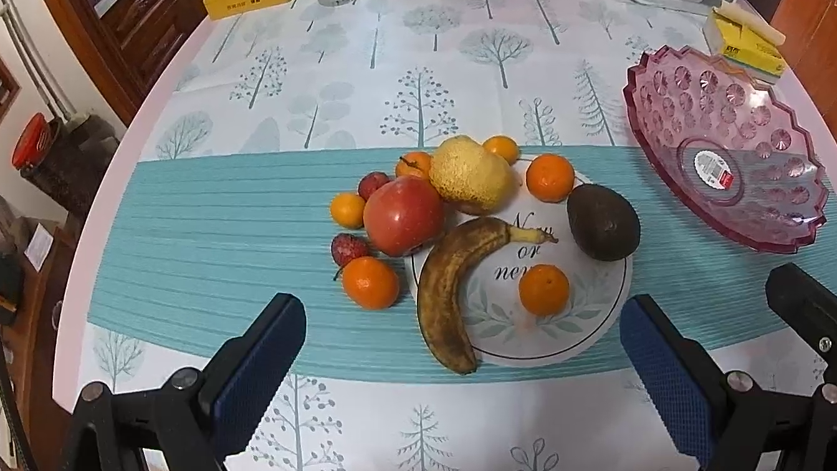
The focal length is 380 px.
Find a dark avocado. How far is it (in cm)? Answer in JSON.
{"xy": [602, 223], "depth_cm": 29.1}
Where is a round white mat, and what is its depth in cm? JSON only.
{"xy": [592, 317], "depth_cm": 29.4}
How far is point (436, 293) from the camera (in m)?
0.279
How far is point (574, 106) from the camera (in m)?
0.423
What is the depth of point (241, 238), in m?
0.333
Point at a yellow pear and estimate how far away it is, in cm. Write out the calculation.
Position in the image: (472, 173)
Edge pixels: (434, 151), (506, 201)
Apparent size = √((506 - 434)² + (201 - 151)²) = 88 px
Real size ≈ 7.1 cm
Distance from the camera = focal length · real size / apparent size = 380 · 7.1 / 88 = 30.7 cm
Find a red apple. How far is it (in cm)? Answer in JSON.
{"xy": [403, 216], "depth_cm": 28.4}
